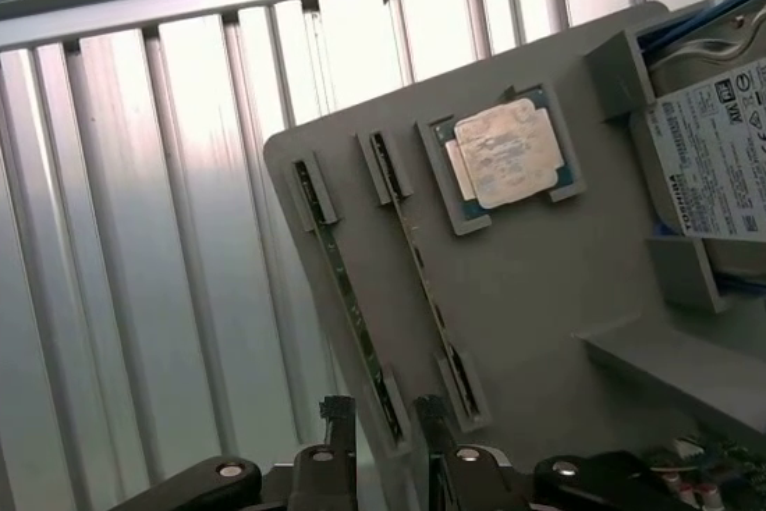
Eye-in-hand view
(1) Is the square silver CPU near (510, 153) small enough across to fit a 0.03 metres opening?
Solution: No
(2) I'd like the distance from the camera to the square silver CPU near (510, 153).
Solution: It's 25 centimetres away.
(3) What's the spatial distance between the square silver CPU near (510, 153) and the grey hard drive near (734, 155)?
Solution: About 9 centimetres, straight-line.
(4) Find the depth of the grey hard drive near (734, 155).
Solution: The grey hard drive near (734, 155) sits about 19 centimetres away.
